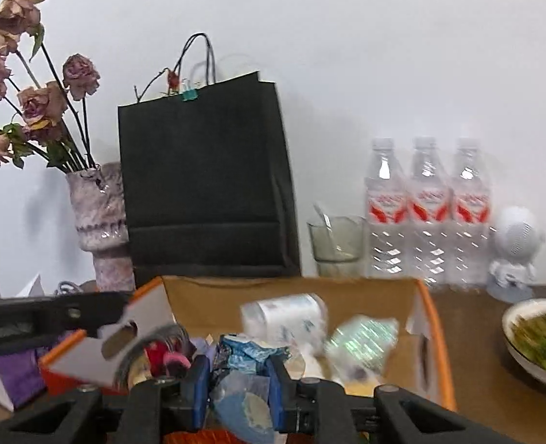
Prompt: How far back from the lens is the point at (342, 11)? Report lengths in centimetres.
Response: 50 cm or so.

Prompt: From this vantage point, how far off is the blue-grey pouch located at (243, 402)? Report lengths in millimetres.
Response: Roughly 105 mm.

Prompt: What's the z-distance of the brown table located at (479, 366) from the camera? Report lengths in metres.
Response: About 0.31 m.

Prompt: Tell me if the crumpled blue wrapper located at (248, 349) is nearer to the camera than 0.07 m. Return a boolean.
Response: false

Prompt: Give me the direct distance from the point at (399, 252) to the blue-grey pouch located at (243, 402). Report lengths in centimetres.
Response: I'd say 45 cm.

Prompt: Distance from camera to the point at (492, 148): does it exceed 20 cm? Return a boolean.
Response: true

